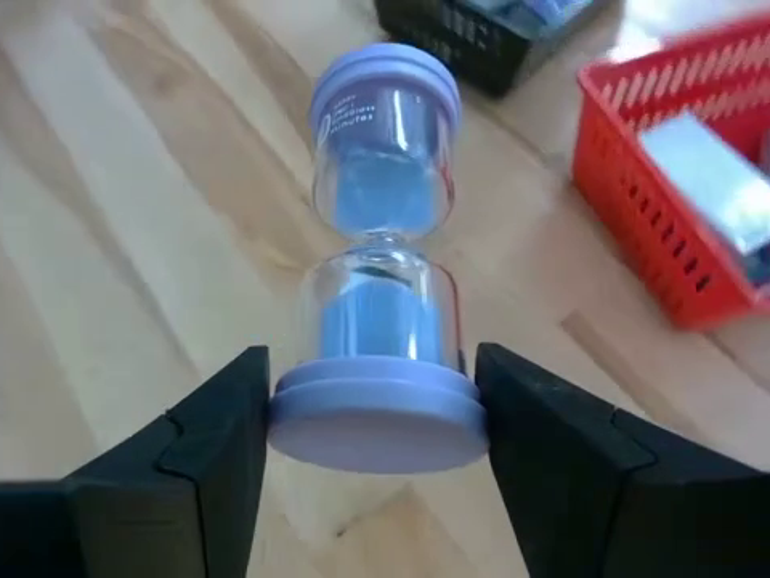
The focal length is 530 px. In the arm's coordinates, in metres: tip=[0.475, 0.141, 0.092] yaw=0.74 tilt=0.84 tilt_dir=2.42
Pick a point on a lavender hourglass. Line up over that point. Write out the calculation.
Lavender hourglass: at (376, 264)
Going straight down, the gripper lands at: (384, 373)
Offset right in the image: about 0.000 m
Offset up in the image: about 0.018 m
Image right, in the arm's axes = (cos(yaw), sin(yaw)) = (cos(0.74), sin(0.74)) = (0.738, 0.674)
Image up, in the arm's axes = (-sin(yaw), cos(yaw)) = (-0.674, 0.738)
Move = offset right * image right + offset up * image up = 0.000 * (0.738, 0.674) + 0.018 * (-0.674, 0.738) = (-0.012, 0.013) m
Target = tip + move = (0.475, 0.141) + (-0.012, 0.013) = (0.463, 0.154) m
Length of the move = sqrt((-0.012)^2 + 0.013^2) = 0.018 m
Lined up to begin with (within 0.02 m)? 0.018 < 0.02, so yes
